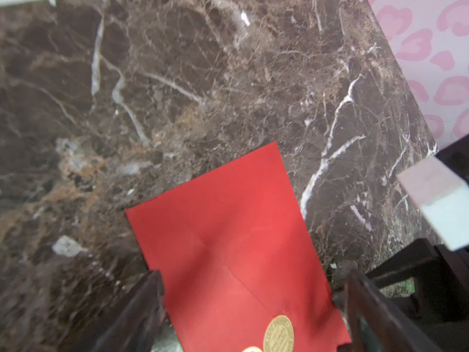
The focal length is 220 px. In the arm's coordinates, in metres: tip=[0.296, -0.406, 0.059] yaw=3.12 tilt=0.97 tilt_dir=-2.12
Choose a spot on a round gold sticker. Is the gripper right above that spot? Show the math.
Round gold sticker: pixel (279, 333)
Going straight down, the gripper lands at: (209, 269)
Gap right in the picture ≈ 0.053 m
Gap up in the picture ≈ -0.040 m
Picture right, in the arm's axes = (cos(yaw), sin(yaw)) = (cos(3.12), sin(3.12)) = (-1.000, 0.022)
Picture up, in the arm's axes = (-sin(yaw), cos(yaw)) = (-0.022, -1.000)
Move = gap right × picture right + gap up × picture up = 0.053 × (-1.000, 0.022) + (-0.040) × (-0.022, -1.000) = (-0.052, 0.041) m
New position = tip + move = (0.296, -0.406) + (-0.052, 0.041) = (0.244, -0.365) m
Distance to move = √((-0.052)² + 0.041²) = 0.066 m
Lined up (within 0.02 m)? 0.066 ≥ 0.02, so no
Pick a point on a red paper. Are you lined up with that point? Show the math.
Red paper: pixel (222, 235)
Going straight down, the gripper lands at: (209, 269)
Gap right in the picture ≈ 0.007 m
Gap up in the picture ≈ 0.018 m
Picture right, in the arm's axes = (cos(yaw), sin(yaw)) = (cos(3.12), sin(3.12)) = (-1.000, 0.022)
Picture up, in the arm's axes = (-sin(yaw), cos(yaw)) = (-0.022, -1.000)
Move = gap right × picture right + gap up × picture up = 0.007 × (-1.000, 0.022) + 0.018 × (-0.022, -1.000) = (-0.007, -0.018) m
New position = tip + move = (0.296, -0.406) + (-0.007, -0.018) = (0.289, -0.424) m
Distance to move = √((-0.007)² + (-0.018)²) = 0.019 m
Lined up (within 0.02 m)? 0.019 < 0.02, so yes
